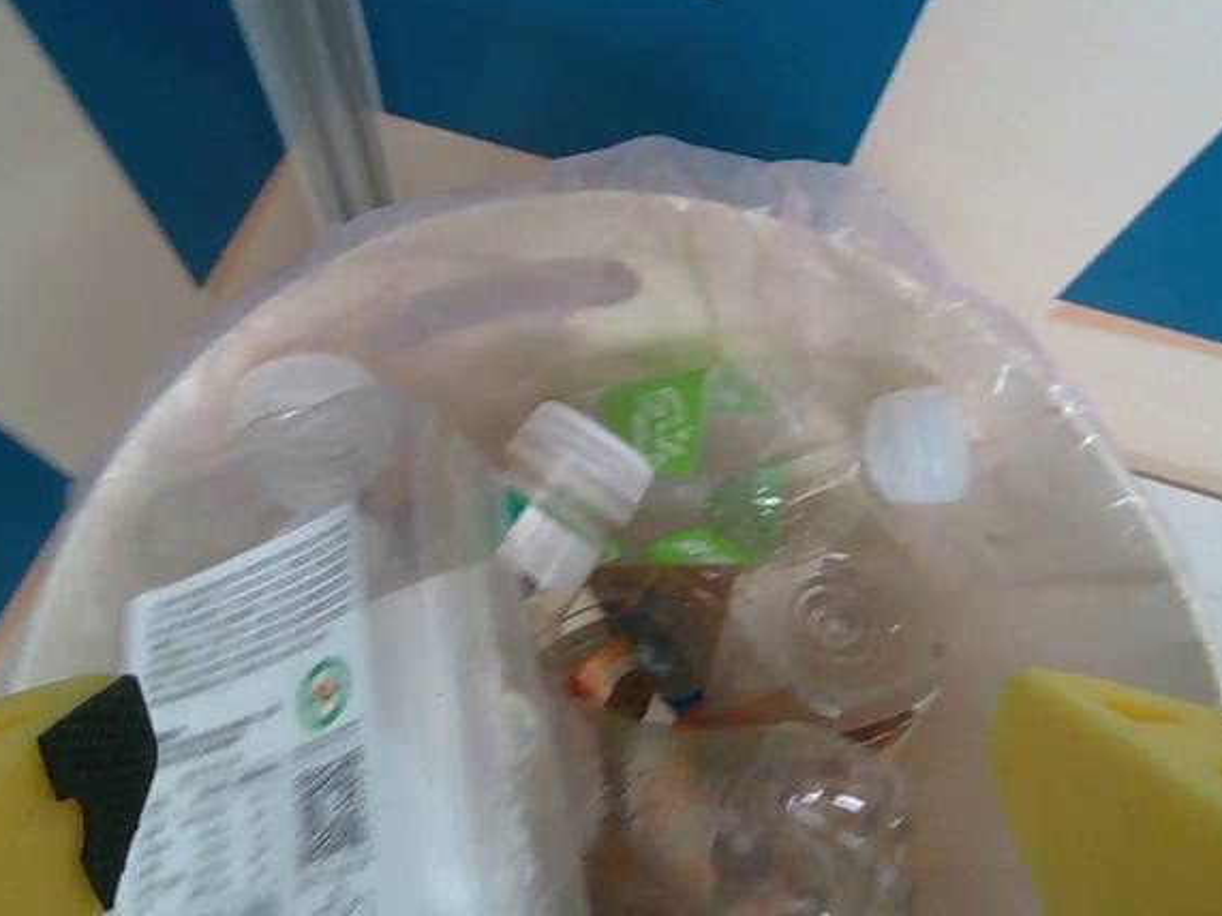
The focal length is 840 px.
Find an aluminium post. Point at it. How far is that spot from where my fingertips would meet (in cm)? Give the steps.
Where the fingertips would meet: at (567, 714), depth ≈ 9.4 cm
Aluminium post: at (307, 60), depth ≈ 41.8 cm
Ahead = object depth - fingertip depth = 41.8 - 9.4 = 32.4 cm
Right of the fingertips ≈ -12.5 cm
Down from the fingertips ≈ -20.5 cm
Distance = √(ahead² + right² + down²) = √(32.4² + (-12.5)² + (-20.5)²) = 40.3 cm
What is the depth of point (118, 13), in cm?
31.3
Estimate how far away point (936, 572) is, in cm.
25.0
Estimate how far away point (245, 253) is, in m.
0.45
